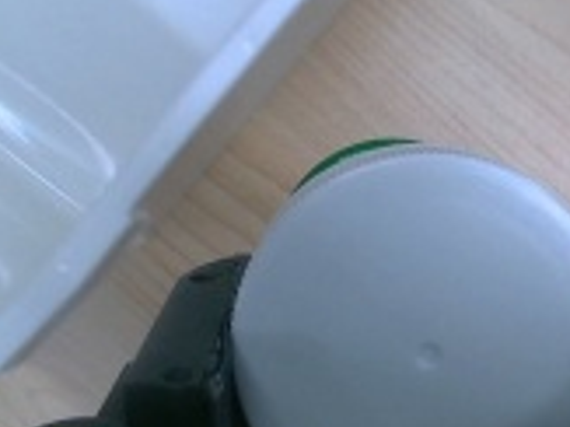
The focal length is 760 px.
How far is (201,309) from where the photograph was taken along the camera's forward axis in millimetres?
90

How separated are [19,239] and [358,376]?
212mm

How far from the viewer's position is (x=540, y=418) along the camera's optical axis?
0.080 m

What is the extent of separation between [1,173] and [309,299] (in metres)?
0.211

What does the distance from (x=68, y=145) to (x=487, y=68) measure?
14.3 cm

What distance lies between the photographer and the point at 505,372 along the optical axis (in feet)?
0.262

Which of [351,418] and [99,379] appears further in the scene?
[99,379]

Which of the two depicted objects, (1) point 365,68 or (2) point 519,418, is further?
(1) point 365,68

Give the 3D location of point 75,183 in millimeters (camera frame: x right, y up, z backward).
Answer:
(-70, 9, -266)

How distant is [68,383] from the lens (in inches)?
10.72

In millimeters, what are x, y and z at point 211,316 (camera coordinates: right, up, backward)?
(-8, -12, -88)

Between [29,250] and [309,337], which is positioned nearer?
[309,337]

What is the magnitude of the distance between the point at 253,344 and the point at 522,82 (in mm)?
200

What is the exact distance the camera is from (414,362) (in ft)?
0.264

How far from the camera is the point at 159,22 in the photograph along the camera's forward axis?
260 millimetres

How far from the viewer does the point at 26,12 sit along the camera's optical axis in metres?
0.262

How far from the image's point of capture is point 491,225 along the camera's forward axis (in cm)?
7.9

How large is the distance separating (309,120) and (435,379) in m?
0.186

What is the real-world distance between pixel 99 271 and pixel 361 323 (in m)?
0.074

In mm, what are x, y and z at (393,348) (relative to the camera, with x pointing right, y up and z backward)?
(12, -15, -81)

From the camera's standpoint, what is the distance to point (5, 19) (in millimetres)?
263
